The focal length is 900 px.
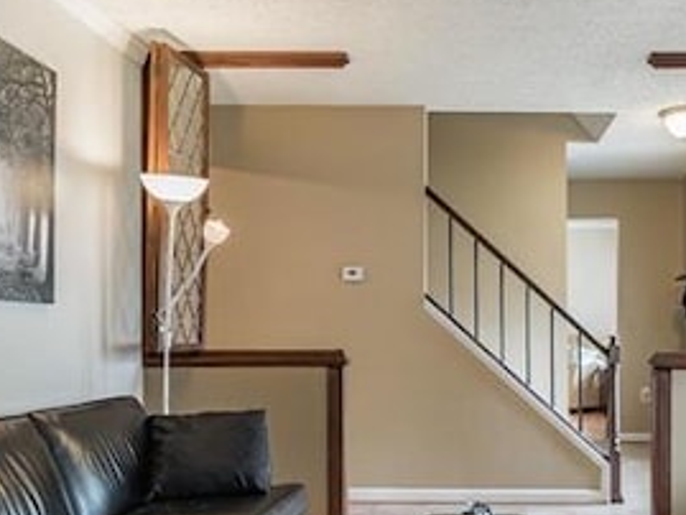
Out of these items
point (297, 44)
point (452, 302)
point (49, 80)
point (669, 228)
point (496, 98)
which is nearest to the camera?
point (49, 80)

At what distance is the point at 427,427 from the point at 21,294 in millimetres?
2937

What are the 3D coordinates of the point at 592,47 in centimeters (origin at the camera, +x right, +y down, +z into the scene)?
(127, -106, 450)

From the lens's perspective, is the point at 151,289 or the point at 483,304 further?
the point at 483,304

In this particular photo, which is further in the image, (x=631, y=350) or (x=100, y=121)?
(x=631, y=350)

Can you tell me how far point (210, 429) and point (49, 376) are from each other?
71 centimetres

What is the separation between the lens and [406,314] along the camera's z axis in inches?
235

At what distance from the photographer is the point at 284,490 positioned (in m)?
3.94

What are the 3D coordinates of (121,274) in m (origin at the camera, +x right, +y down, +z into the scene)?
(-1.09, 0.10, 4.81)

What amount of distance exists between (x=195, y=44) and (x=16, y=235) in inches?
64.3

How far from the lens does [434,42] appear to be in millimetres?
4618

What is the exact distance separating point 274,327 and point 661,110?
2.91m

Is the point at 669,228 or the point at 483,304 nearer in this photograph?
the point at 483,304

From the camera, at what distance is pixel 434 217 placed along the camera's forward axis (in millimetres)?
6979

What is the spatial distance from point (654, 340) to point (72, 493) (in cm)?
684

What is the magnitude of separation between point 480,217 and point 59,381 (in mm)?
3883

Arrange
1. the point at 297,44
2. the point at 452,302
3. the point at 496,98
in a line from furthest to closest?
the point at 452,302, the point at 496,98, the point at 297,44

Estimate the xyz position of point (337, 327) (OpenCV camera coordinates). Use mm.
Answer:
(-16, 469, 6032)

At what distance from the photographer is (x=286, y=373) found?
4946 millimetres

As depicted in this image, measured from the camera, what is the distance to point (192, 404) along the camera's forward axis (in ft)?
16.6

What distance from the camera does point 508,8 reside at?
4.06 metres

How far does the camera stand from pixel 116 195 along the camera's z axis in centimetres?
476

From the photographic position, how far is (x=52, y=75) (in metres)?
4.09
